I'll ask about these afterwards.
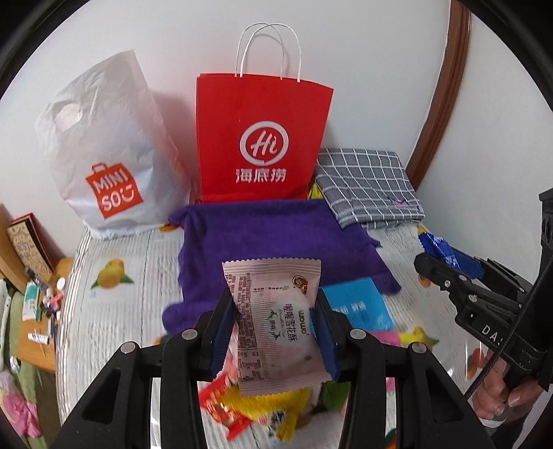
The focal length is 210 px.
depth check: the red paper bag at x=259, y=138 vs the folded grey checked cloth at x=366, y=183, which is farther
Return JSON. {"answer": "folded grey checked cloth"}
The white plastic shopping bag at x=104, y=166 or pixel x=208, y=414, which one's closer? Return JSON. {"answer": "pixel x=208, y=414"}
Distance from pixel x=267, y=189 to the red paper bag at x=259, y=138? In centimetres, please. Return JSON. {"answer_cm": 11.2}
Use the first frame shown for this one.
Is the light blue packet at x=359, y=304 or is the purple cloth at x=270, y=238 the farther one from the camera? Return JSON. {"answer": "purple cloth"}
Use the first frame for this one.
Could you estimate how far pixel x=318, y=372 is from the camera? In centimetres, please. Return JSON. {"answer_cm": 9.6}
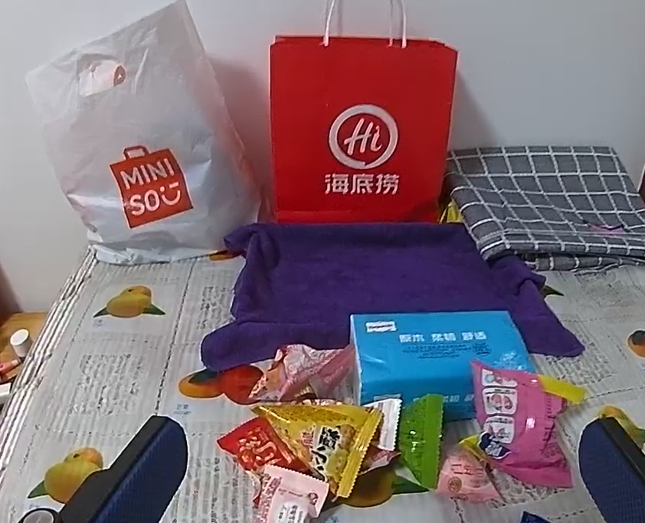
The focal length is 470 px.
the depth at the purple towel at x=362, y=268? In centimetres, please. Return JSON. {"answer_cm": 59.4}
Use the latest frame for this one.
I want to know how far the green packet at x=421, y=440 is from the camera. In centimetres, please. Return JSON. {"answer_cm": 32.3}
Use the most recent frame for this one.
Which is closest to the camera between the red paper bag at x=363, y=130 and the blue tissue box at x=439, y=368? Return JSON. {"answer": "blue tissue box"}
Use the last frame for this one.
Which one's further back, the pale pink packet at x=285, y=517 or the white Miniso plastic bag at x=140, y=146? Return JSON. {"answer": "white Miniso plastic bag"}
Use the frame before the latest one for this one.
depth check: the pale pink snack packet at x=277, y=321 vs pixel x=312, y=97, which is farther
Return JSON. {"answer": "pixel x=312, y=97"}
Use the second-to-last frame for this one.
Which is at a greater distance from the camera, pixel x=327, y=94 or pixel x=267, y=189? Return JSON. {"answer": "pixel x=267, y=189"}
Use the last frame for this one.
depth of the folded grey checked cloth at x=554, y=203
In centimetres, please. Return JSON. {"answer_cm": 65.0}
